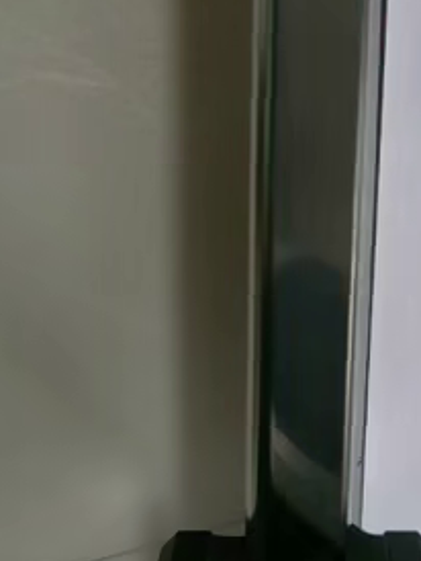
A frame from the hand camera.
Checking: how far is point column 419, row 519 from my camera right now? (in m) Reply in plain English.
Answer:
0.138 m, roughly.
Checking: how far is point column 176, row 132 from point column 419, row 519? (in m) Reply in plain English.
Answer:
Roughly 0.078 m.
how far point column 315, row 328 from point column 168, row 531
(in m) Reply in plain English.
Answer:
Somewhere around 0.045 m.
What's the camera's distance to point column 48, row 195? (in m) Reply in plain English.
Answer:
About 0.106 m.
Roughly how far is point column 48, row 195 from point column 5, row 199 in the actual scene? (in m) Reply in plain English.
Answer:
Estimated: 0.005 m.
What's the range from the camera to point column 5, row 199? (in m) Reply in plain English.
Answer:
Estimated at 0.105 m.
distance camera point column 168, row 531
(in m) Reply in plain English.
Answer:
The camera is 0.124 m from point column 168, row 531.
